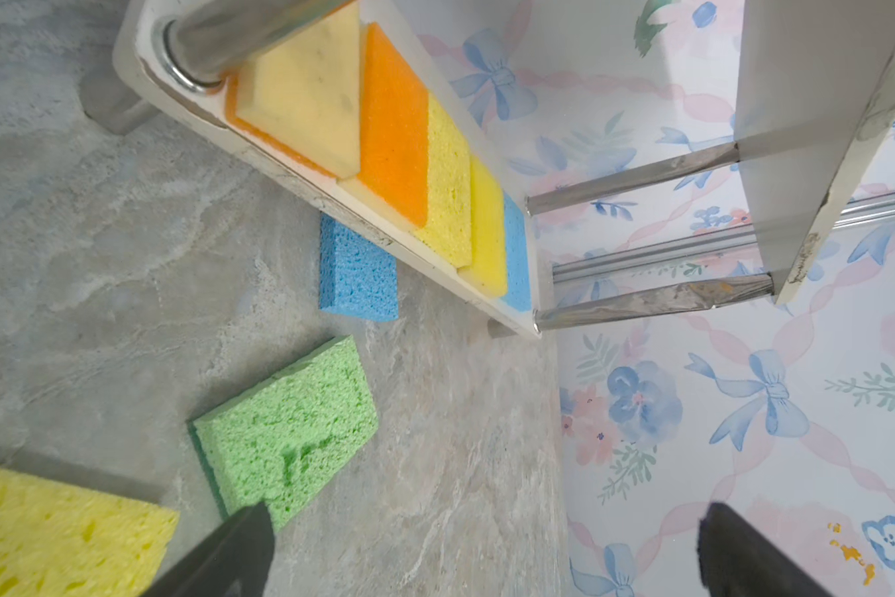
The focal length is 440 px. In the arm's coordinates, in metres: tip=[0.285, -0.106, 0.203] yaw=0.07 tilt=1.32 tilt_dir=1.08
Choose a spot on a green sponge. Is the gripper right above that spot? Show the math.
Green sponge: pixel (280, 437)
Spot straight below the gripper: (37, 536)
Gap right in the image: about 0.096 m
Gap up in the image: about 0.046 m
Image right, in the arm's axes = (cos(yaw), sin(yaw)) = (cos(0.07), sin(0.07)) = (0.998, 0.070)
Image up, in the arm's axes = (-sin(yaw), cos(yaw)) = (-0.070, 0.998)
Move = gap right * image right + gap up * image up = 0.096 * (0.998, 0.070) + 0.046 * (-0.070, 0.998) = (0.093, 0.053) m
Goal = tip + move = (0.285, -0.106) + (0.093, 0.053) = (0.378, -0.053) m
Length of the move = sqrt(0.093^2 + 0.053^2) = 0.107 m
Lined up (within 0.02 m)? 0.107 >= 0.02, so no
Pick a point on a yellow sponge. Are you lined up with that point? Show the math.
Yellow sponge: pixel (6, 562)
Spot straight below the gripper: (37, 536)
Gap right in the image: about -0.005 m
Gap up in the image: about -0.007 m
Image right, in the arm's axes = (cos(yaw), sin(yaw)) = (cos(0.07), sin(0.07)) = (0.998, 0.070)
Image up, in the arm's axes = (-sin(yaw), cos(yaw)) = (-0.070, 0.998)
Move = gap right * image right + gap up * image up = -0.005 * (0.998, 0.070) + (-0.007) * (-0.070, 0.998) = (-0.005, -0.007) m
Goal = tip + move = (0.285, -0.106) + (-0.005, -0.007) = (0.280, -0.113) m
Length of the move = sqrt((-0.005)^2 + (-0.007)^2) = 0.009 m
Lined up (within 0.02 m)? 0.009 < 0.02, so yes
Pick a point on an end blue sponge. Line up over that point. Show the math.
End blue sponge: pixel (356, 266)
Spot straight below the gripper: (37, 536)
Gap right in the image: about 0.135 m
Gap up in the image: about 0.172 m
Image right, in the arm's axes = (cos(yaw), sin(yaw)) = (cos(0.07), sin(0.07)) = (0.998, 0.070)
Image up, in the arm's axes = (-sin(yaw), cos(yaw)) = (-0.070, 0.998)
Move = gap right * image right + gap up * image up = 0.135 * (0.998, 0.070) + 0.172 * (-0.070, 0.998) = (0.123, 0.181) m
Goal = tip + move = (0.285, -0.106) + (0.123, 0.181) = (0.408, 0.075) m
Length of the move = sqrt(0.123^2 + 0.181^2) = 0.219 m
Lined up before moving (within 0.02 m)? 0.219 >= 0.02, so no
